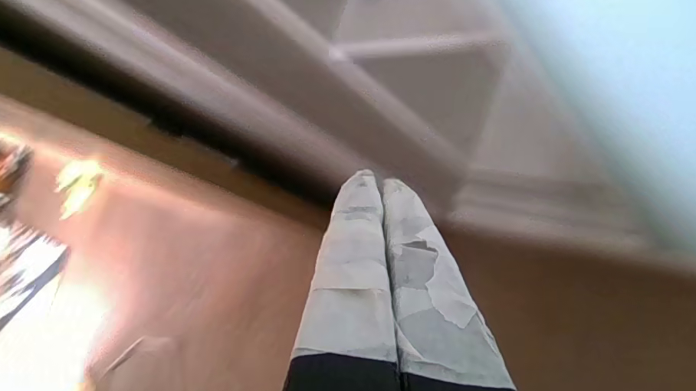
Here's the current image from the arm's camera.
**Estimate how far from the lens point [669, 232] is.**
68.9 cm

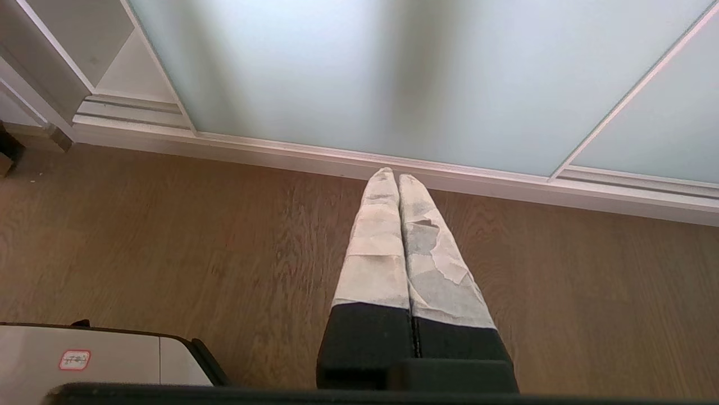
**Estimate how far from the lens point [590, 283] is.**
81.6 cm

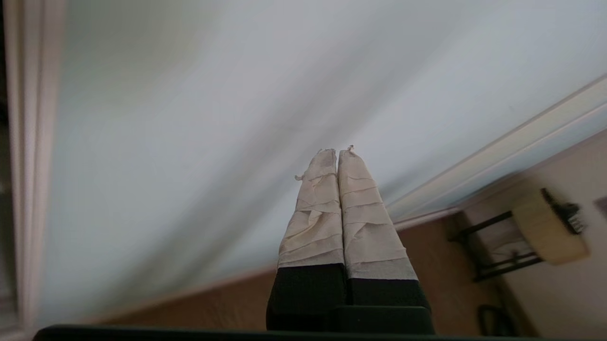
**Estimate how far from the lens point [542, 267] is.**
186.2 cm

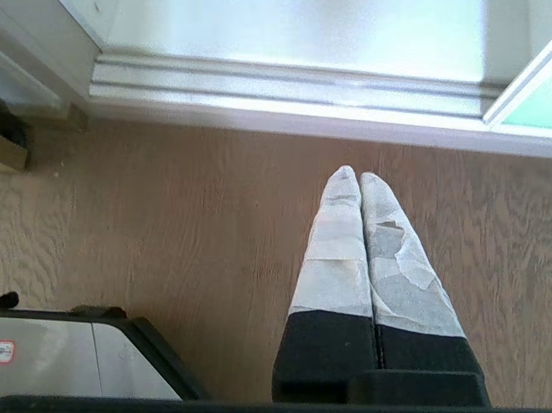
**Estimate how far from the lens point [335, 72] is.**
68.9 cm

